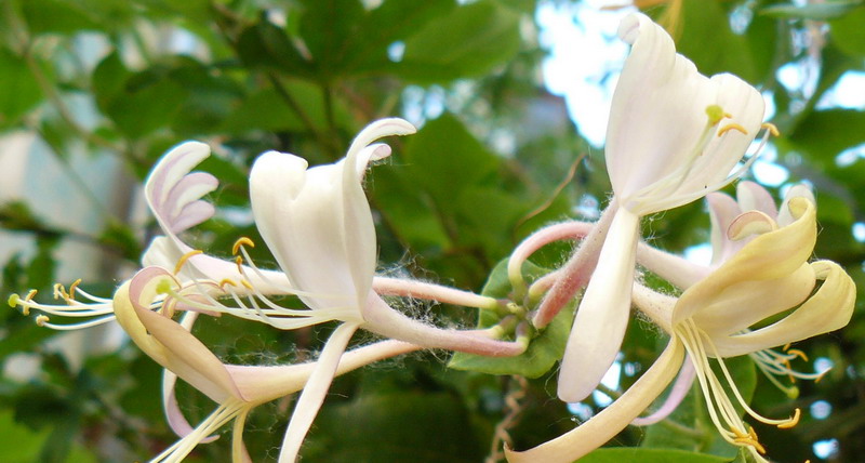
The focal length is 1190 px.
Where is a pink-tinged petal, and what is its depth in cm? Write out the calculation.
Location: (601, 312)
Edge pixels: (573, 400), (631, 214)
Size in the image = √((631 - 573)² + (400 - 214)²) = 195 px
Real size ≈ 2.0 cm
Depth = focal length · real size / size in the image = 1190 · 2.0 / 195 = 12.2 cm
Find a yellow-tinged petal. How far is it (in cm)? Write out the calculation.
Location: (757, 260)
Edge pixels: (673, 316), (815, 222)
Size in the image = √((815 - 673)² + (316 - 222)²) = 170 px
Real size ≈ 1.8 cm
Depth = focal length · real size / size in the image = 1190 · 1.8 / 170 = 12.6 cm
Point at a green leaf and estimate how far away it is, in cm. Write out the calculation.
Location: (539, 344)
Edge pixels: (508, 373), (534, 265)
Size in the image = √((534 - 508)² + (373 - 265)²) = 111 px
Real size ≈ 1.4 cm
Depth = focal length · real size / size in the image = 1190 · 1.4 / 111 = 15.0 cm
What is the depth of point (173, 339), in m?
0.131
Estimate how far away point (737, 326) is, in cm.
13.1
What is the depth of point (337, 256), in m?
0.134
